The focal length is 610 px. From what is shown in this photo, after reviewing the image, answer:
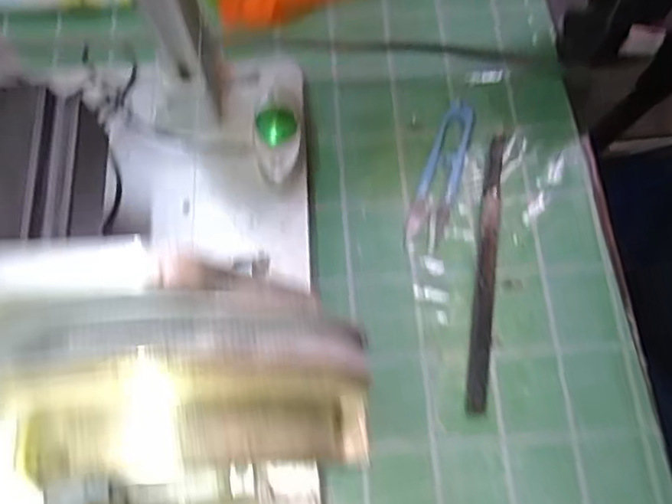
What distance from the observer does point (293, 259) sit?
35.9 centimetres

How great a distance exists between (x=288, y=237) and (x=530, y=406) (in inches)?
6.60

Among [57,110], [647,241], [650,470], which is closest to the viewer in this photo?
[57,110]

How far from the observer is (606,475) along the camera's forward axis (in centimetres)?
32.9

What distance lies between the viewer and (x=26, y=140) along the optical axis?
0.863ft

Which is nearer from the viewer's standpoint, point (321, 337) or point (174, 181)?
point (321, 337)

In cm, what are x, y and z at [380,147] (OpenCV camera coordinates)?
(2.9, -6.8, 39.7)

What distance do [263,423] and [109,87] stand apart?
0.951ft

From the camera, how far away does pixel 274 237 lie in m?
0.360

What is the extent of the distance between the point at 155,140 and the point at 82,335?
0.235 metres

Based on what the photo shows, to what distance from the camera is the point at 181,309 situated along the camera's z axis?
0.490 feet

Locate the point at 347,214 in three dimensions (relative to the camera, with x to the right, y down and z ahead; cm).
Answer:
(0.7, -2.3, 37.4)

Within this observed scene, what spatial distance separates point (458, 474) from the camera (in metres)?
0.327

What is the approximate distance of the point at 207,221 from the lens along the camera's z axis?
1.164ft

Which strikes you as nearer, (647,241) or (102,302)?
(102,302)

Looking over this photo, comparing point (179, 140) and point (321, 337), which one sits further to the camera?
point (179, 140)

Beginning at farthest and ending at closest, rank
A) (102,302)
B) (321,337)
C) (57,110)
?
(57,110)
(321,337)
(102,302)

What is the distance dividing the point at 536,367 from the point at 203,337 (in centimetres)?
25.0

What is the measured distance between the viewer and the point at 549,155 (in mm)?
388

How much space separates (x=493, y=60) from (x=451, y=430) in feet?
0.780

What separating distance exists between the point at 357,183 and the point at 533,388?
6.29 inches

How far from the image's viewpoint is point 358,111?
40.3cm

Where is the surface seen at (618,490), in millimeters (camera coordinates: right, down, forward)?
(151, 128, 326)
